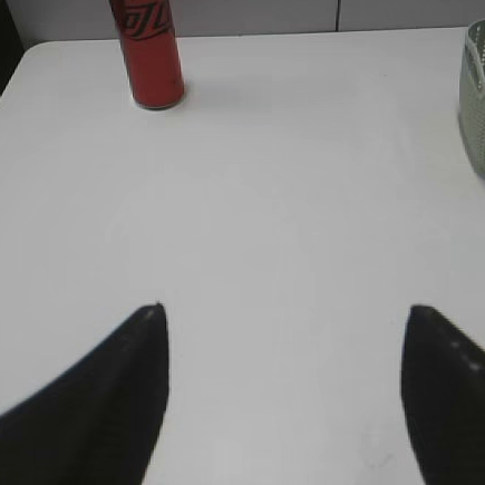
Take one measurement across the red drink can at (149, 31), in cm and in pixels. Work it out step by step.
Actual size ≈ 5.0 cm
Edges: (119, 36), (174, 27)
Size in pixels = √((174 - 119)² + (36 - 27)²) = 56 px
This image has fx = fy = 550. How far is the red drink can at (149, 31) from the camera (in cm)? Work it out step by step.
Depth = focal length × actual size / size in pixels = 550 × 5.0 / 56 = 49.1 cm
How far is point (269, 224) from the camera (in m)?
0.448
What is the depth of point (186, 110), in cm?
55.8
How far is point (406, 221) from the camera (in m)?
0.452
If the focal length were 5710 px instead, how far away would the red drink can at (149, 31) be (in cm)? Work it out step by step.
Depth = focal length × actual size / size in pixels = 5710 × 5.0 / 56 = 509.8 cm
